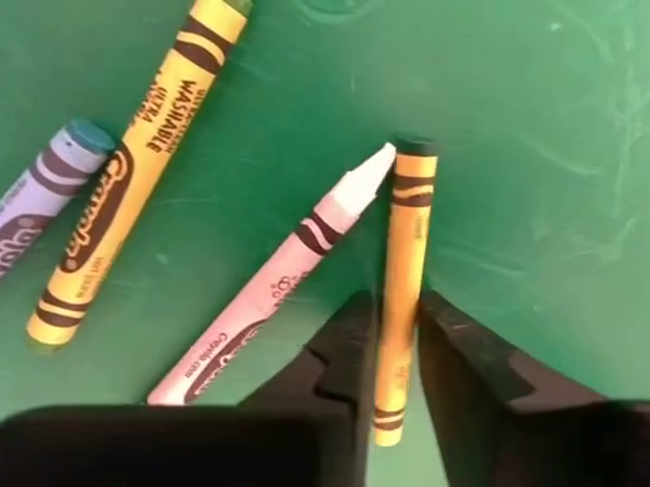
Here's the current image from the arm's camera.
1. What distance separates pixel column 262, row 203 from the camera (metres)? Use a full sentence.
Along the camera's viewing axis, pixel column 262, row 203 is 0.089 metres out.
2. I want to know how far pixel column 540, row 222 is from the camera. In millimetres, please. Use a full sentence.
Pixel column 540, row 222 lies at roughly 98 millimetres from the camera.
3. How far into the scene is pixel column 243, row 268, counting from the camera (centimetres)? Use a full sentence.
The distance from the camera to pixel column 243, row 268 is 9.4 centimetres.
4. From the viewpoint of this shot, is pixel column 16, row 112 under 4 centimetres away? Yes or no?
no
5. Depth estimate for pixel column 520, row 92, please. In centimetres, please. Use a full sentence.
Pixel column 520, row 92 sits 8.6 centimetres from the camera.
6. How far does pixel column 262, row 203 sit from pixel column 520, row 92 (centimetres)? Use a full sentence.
The direct distance between pixel column 520, row 92 and pixel column 262, row 203 works out to 5.7 centimetres.
